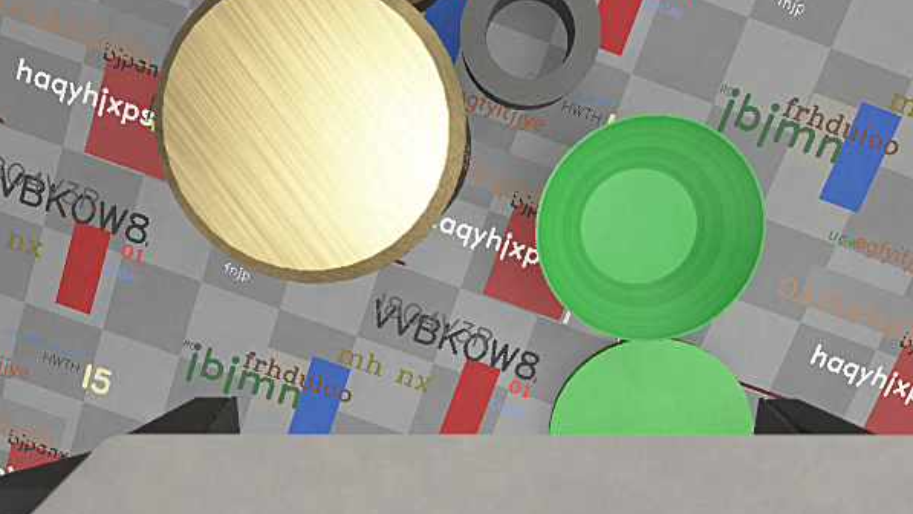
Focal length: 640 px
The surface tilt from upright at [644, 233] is 90 degrees.
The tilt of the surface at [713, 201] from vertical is 52 degrees.
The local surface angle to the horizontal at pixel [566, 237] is 39 degrees.
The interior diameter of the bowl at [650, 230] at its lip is 83 mm.
